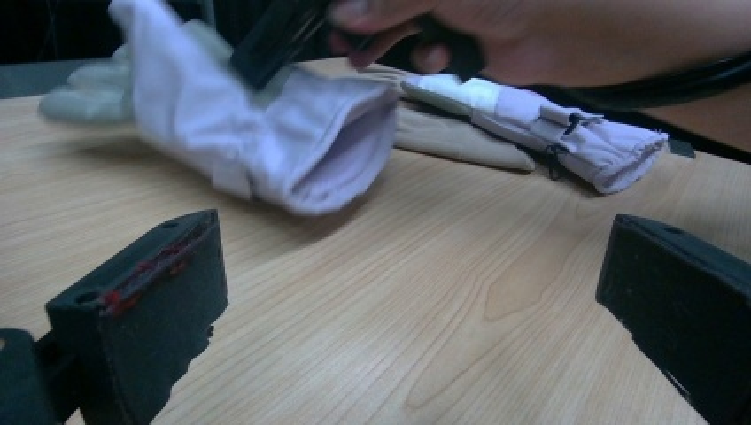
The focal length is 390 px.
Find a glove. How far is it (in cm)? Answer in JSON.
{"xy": [608, 151], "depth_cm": 28.8}
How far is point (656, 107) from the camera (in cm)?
19.4
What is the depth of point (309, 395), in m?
0.14
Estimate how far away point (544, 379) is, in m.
0.15
